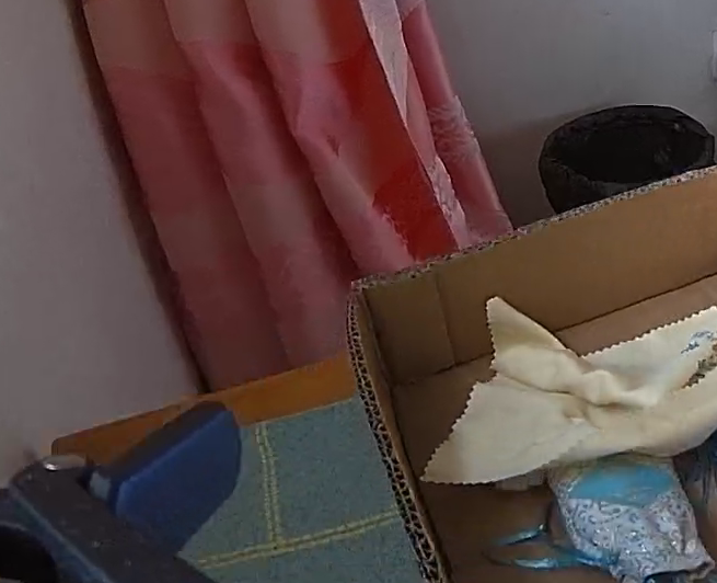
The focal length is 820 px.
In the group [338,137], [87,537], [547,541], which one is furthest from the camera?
[338,137]

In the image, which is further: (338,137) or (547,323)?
(338,137)

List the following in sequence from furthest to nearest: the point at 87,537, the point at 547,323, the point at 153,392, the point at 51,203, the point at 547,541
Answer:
the point at 153,392
the point at 51,203
the point at 547,323
the point at 547,541
the point at 87,537

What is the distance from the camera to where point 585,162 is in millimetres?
1167

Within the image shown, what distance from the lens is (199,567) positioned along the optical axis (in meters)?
0.334

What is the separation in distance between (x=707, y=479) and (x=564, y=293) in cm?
11.9

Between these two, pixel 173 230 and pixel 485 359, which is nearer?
pixel 485 359

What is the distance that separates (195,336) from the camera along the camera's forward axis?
0.813m

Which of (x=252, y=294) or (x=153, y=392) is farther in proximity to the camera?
(x=252, y=294)

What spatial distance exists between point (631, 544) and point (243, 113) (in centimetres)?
55.5

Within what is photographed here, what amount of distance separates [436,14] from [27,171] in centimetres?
74.7

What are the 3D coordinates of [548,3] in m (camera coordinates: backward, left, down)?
(-1.117, -0.271, -0.419)

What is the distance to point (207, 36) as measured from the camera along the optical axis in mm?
677

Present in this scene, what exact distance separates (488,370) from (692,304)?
0.344 ft

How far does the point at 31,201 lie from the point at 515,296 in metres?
0.325

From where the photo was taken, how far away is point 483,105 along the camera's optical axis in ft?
3.892

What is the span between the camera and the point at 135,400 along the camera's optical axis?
2.030 feet

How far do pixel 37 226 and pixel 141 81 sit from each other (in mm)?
229

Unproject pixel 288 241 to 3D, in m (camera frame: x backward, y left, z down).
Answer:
(-0.763, 0.066, -0.046)

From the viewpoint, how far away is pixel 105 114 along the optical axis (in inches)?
28.42

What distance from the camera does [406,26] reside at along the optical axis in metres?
0.861

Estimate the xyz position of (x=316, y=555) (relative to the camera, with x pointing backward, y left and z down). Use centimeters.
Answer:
(-32.7, 2.0, 10.9)

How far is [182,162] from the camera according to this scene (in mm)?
727
